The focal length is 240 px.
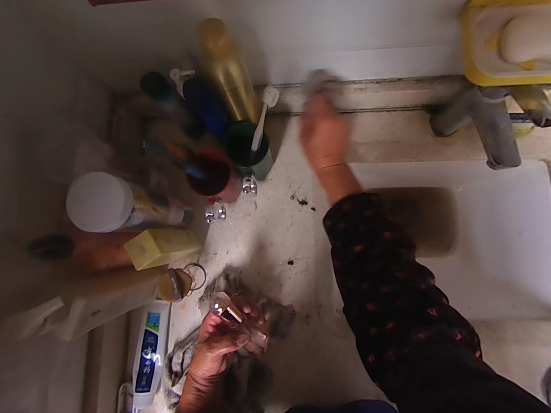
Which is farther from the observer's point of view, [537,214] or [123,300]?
[537,214]

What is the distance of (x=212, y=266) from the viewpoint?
17.98 inches

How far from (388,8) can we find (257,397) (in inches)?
24.28

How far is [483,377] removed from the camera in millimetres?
194

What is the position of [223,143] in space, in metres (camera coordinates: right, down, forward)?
(-0.083, -0.101, 0.388)

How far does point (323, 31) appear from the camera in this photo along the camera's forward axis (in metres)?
0.312

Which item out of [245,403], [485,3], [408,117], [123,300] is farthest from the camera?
[408,117]

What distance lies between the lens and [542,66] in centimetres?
27.8

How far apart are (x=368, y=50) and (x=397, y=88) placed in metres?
0.093

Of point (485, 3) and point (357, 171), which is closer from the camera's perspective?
point (485, 3)

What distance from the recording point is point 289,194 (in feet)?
1.514

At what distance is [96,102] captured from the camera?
407mm

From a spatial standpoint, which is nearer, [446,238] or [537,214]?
[537,214]

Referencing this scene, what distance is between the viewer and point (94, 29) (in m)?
0.386

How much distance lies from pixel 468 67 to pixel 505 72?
5.1 centimetres

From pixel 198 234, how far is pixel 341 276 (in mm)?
266

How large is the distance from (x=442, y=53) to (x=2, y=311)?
70.1 cm

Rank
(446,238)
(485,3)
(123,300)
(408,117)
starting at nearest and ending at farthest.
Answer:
(485,3) < (123,300) < (408,117) < (446,238)

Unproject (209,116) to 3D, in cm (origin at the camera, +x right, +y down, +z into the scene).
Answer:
(-9.7, -13.2, 35.5)

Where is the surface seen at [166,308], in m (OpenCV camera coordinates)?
(-0.200, 0.188, 0.442)

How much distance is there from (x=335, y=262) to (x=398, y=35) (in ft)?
1.094

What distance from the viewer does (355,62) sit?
1.226ft

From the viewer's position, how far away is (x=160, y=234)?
13.36 inches
